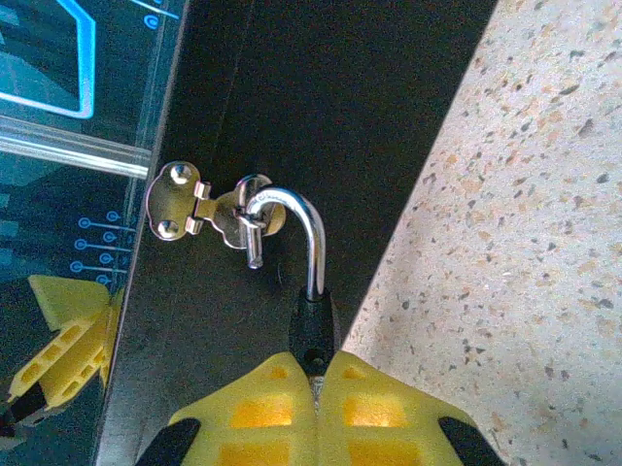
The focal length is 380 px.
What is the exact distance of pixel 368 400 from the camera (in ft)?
0.232

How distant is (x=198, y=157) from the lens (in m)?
0.103

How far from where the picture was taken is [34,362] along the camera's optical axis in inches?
7.19

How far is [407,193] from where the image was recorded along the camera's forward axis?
0.446ft

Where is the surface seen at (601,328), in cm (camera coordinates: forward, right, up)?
(7.9, 6.0, -1.9)

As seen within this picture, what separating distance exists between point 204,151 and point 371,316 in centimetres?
8.5

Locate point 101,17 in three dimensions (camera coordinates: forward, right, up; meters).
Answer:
(0.391, -0.219, 0.228)

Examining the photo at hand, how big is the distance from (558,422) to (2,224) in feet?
2.346

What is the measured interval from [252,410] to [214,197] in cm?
6.0

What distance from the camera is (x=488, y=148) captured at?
11.0 centimetres

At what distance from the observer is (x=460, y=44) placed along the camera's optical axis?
118mm

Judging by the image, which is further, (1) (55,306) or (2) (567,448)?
(1) (55,306)

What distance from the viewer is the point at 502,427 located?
0.094 meters

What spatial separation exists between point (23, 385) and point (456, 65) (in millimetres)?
235

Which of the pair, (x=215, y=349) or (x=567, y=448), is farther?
(x=215, y=349)

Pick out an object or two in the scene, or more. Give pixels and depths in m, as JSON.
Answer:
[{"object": "padlock", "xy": [311, 321], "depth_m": 0.097}, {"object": "hasp", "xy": [195, 208], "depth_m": 0.106}]

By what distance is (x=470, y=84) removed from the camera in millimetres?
119

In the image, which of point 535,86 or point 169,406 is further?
point 169,406
